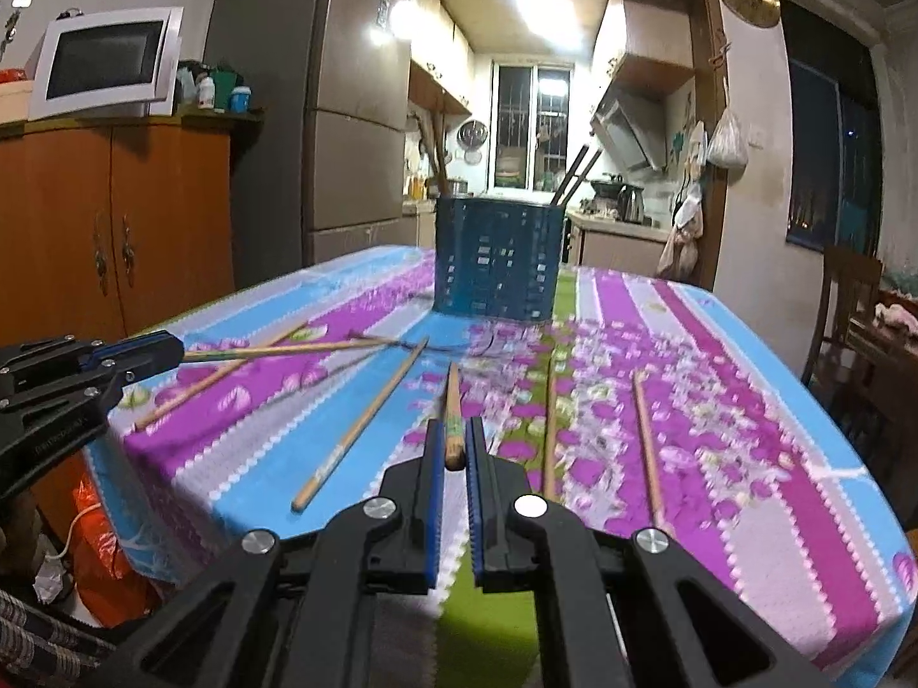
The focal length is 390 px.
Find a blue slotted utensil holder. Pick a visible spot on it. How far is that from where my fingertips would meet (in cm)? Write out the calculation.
Where the fingertips would meet: at (459, 446), depth: about 12.9 cm
Blue slotted utensil holder: at (497, 249), depth: about 42.5 cm
Ahead = object depth - fingertip depth = 42.5 - 12.9 = 29.6 cm
Right of the fingertips: about 4.5 cm
Down from the fingertips: about -13.5 cm
Total distance = sqrt(ahead^2 + right^2 + down^2) = sqrt(29.6^2 + 4.5^2 + (-13.5)^2) = 32.8 cm
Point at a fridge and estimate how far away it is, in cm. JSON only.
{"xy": [316, 189], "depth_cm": 96.6}
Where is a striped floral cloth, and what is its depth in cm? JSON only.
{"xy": [769, 496], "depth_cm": 17.6}
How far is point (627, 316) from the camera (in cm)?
50.2
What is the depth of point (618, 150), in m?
2.515
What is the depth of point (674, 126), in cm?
174.7
